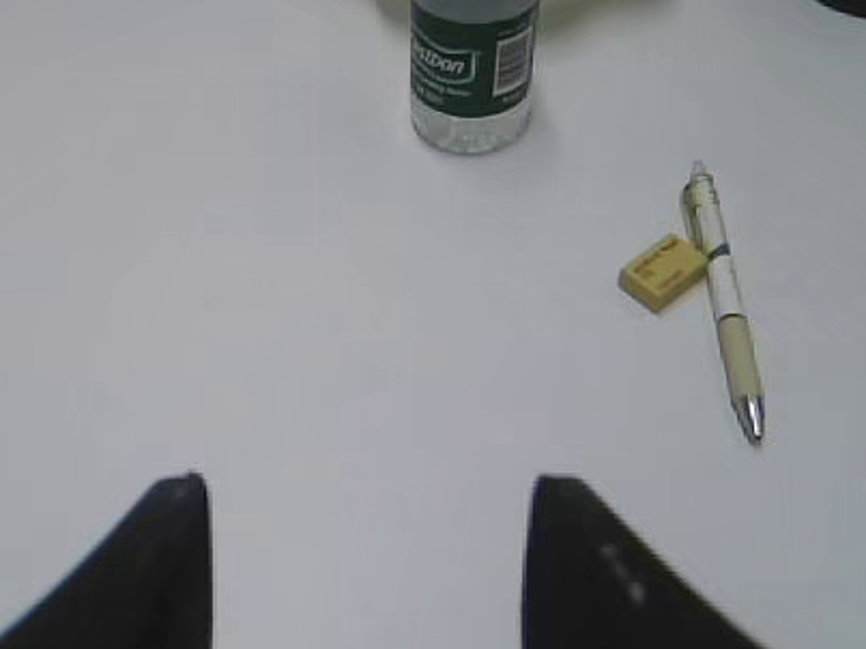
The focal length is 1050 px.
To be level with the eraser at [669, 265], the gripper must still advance 313 mm.
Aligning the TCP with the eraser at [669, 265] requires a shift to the right.
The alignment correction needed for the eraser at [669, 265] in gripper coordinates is 132 mm right and 84 mm down.
